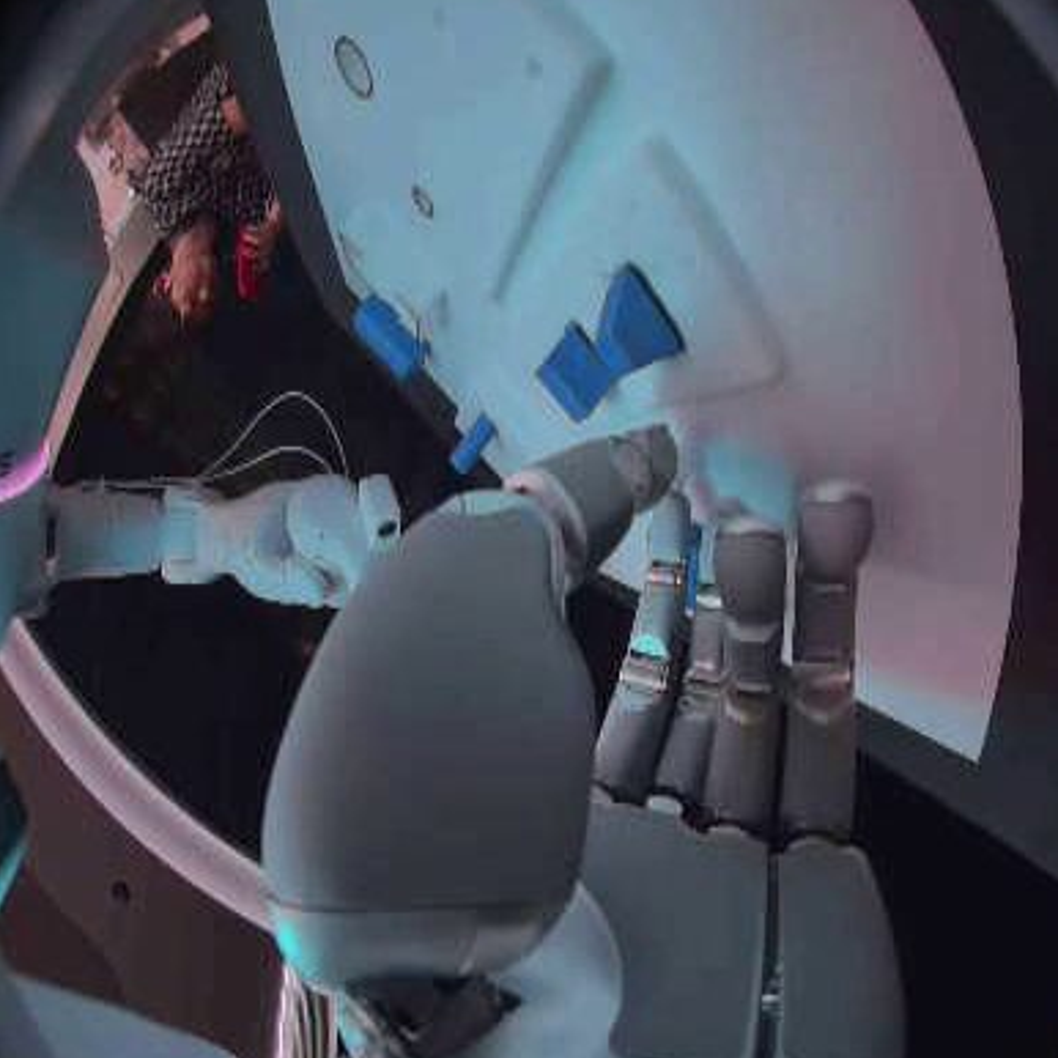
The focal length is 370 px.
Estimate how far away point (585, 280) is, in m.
0.10
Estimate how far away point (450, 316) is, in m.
0.19
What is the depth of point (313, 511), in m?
0.30
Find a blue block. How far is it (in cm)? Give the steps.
Pixel: (634, 330)
Endpoints: (612, 286), (650, 362)
Size in pixels = √((650 - 612)² + (362 - 286)²) = 85 px
Actual size ≈ 1.9 cm
Distance from the camera = focal length × actual size / size in pixels = 370 × 1.9 / 85 = 8.3 cm
